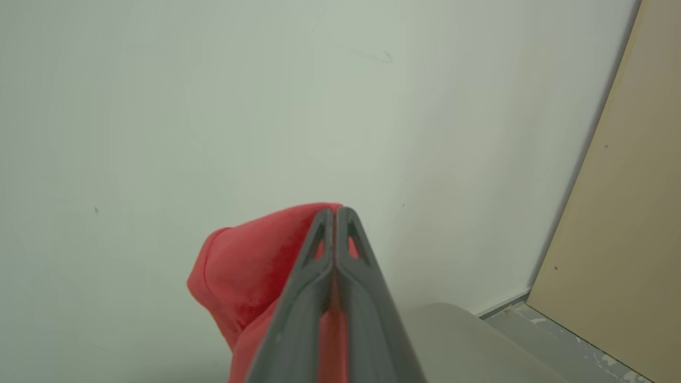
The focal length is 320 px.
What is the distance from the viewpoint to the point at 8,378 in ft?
1.268

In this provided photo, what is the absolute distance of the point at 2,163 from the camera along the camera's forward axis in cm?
34.3

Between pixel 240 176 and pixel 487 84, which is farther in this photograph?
pixel 487 84

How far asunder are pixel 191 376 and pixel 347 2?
0.708 metres

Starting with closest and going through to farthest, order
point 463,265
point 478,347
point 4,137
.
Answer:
1. point 4,137
2. point 478,347
3. point 463,265

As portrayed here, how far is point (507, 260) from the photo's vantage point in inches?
44.73

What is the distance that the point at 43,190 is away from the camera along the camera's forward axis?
0.373 metres

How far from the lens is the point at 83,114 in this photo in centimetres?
37.8

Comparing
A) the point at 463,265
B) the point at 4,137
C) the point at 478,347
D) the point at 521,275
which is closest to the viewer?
the point at 4,137

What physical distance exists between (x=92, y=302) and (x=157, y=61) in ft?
1.153

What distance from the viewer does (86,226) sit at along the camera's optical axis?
0.409 m

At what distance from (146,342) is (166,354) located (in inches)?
1.83

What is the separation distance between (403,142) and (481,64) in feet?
0.921

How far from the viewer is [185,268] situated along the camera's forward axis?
0.501m

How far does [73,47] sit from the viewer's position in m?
0.357

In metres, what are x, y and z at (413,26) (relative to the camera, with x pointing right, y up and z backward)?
(0.138, 0.313, -0.624)

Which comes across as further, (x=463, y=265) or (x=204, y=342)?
(x=463, y=265)

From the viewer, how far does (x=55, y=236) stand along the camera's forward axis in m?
0.389

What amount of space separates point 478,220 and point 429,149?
13.41 inches

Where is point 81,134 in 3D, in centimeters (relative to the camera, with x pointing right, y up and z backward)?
(-32.1, 7.1, -38.2)

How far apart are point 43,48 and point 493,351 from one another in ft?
2.829

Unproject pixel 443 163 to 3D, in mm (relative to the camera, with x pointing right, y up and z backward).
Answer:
(251, 68, -793)

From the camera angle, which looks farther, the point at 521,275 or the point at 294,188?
the point at 521,275
